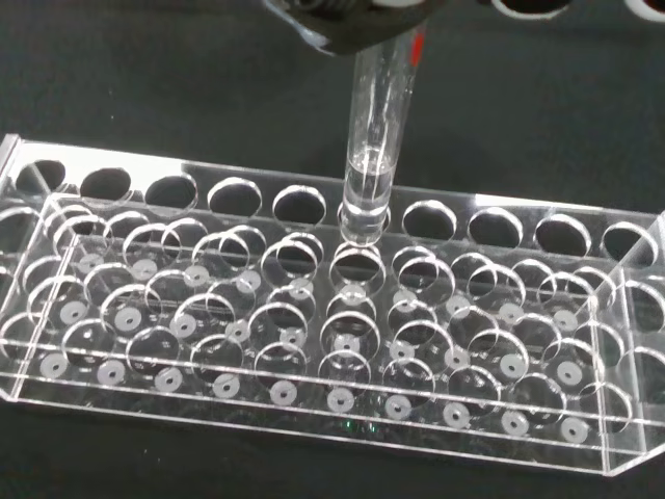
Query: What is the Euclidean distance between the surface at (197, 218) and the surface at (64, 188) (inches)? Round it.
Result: 2 inches
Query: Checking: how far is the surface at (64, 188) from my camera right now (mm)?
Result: 229 millimetres
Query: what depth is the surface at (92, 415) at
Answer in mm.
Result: 256 millimetres
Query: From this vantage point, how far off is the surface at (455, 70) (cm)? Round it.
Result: 36 centimetres
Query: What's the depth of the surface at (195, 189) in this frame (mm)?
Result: 233 millimetres
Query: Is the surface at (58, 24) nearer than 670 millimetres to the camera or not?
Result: Yes
